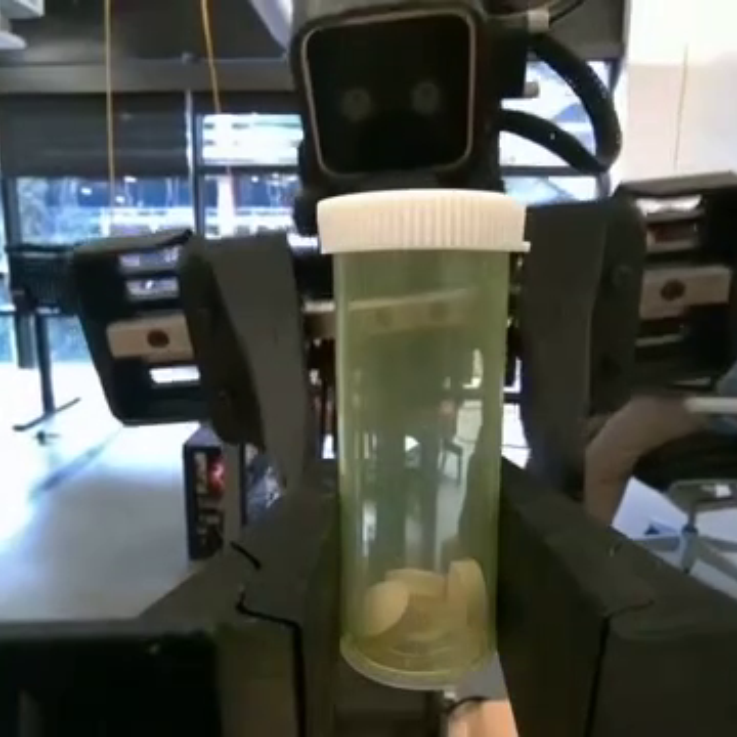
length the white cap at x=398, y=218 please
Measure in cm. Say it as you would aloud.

Three centimetres

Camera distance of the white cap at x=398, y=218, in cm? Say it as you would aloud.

Eight centimetres

